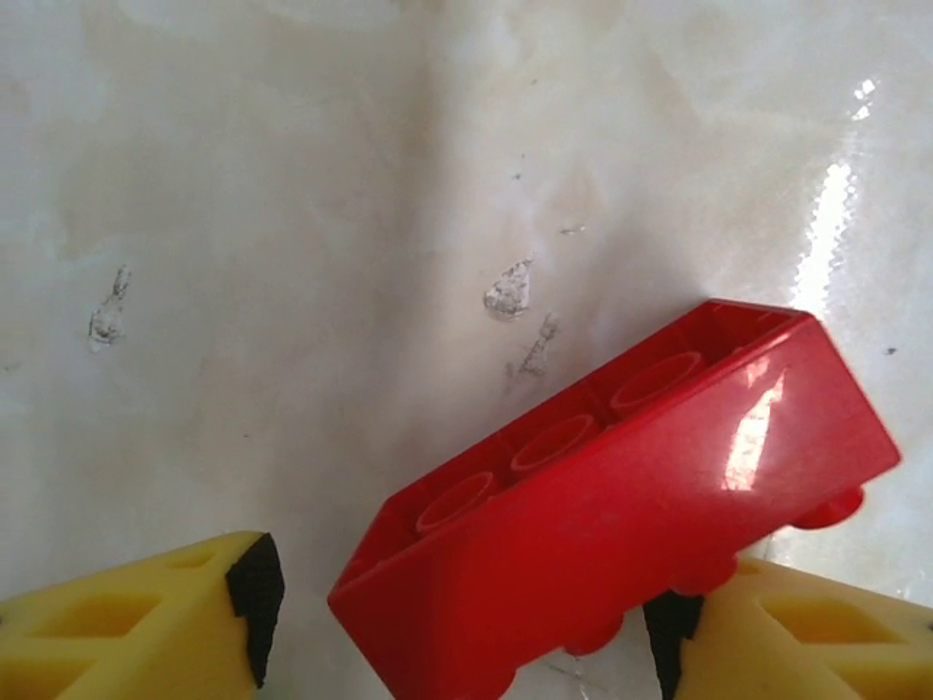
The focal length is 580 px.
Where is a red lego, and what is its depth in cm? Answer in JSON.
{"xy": [726, 430], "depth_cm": 6.1}
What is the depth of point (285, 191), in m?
0.096
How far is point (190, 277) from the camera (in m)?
0.100
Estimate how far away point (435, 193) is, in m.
0.093
